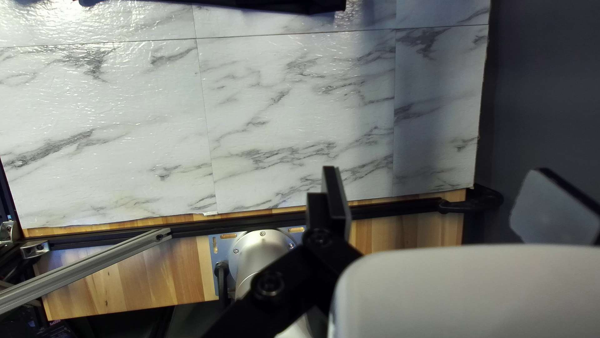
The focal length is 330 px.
**Question:** Give me the depth of the metal strut at (94,265). I need it in m. Roughly is fine. Tell me briefly.
**Answer:** Approximately 0.45 meters.

**Question:** I want to know how far point (534,65) is from the camera. I need it in m. Roughly is fine. Answer in a sentence.
**Answer:** It's roughly 0.50 meters from the lens.

**Question:** Is point (326,215) further back in the scene than point (372,273)?
**Answer:** yes

**Question:** From this vantage point, how far off is point (375,194), in m? Roughly is fine. Tell me briefly.
**Answer:** Depth: 0.58 meters.

**Question:** Is point (240,288) at less than 0.29 meters from the camera?
**Answer:** no

**Question:** At what distance from the camera does point (71,181) appear, in m? Roughly is fine. Answer in a sentence.
**Answer:** Its depth is about 0.51 meters.

**Question:** From the camera, how far is point (226,22), in m? Roughly is fine. Answer in a sentence.
**Answer:** It's roughly 0.48 meters from the lens.

